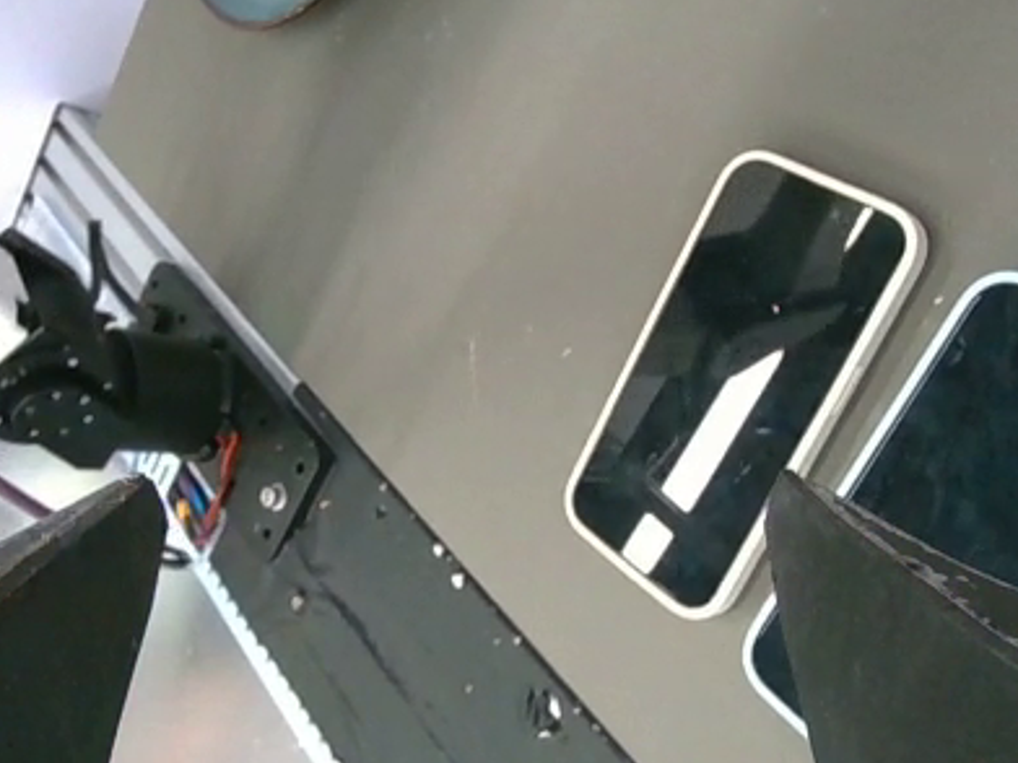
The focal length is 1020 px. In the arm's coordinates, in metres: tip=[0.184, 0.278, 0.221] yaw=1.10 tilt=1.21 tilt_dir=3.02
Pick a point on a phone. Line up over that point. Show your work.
Phone: pixel (798, 263)
Where the gripper would land: (936, 533)
Error right in the picture: about -0.032 m
Error up in the picture: about 0.087 m
Picture right, in the arm's axes = (cos(yaw), sin(yaw)) = (cos(1.10), sin(1.10)) = (0.454, 0.891)
Picture up, in the arm's axes = (-sin(yaw), cos(yaw)) = (-0.891, 0.454)
Move = error right * picture right + error up * picture up = -0.032 * (0.454, 0.891) + 0.087 * (-0.891, 0.454) = (-0.092, 0.011) m
Target = tip + move = (0.184, 0.278) + (-0.092, 0.011) = (0.092, 0.289) m
Distance to move = sqrt((-0.092)^2 + 0.011^2) = 0.093 m
Already lined up (within 0.02 m)? 0.093 >= 0.02, so no
